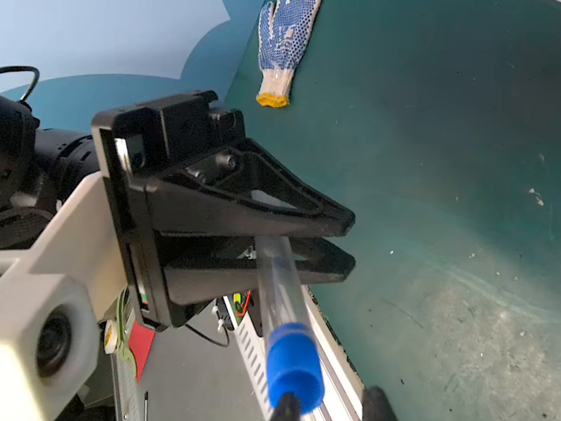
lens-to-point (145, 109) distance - 16.4 centimetres.
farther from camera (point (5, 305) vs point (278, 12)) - Point (278, 12).
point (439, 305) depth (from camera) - 28.6 centimetres.
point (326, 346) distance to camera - 38.2 centimetres.
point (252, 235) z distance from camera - 17.2 centimetres.
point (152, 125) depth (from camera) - 16.5 centimetres.
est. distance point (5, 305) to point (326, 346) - 31.3 centimetres.
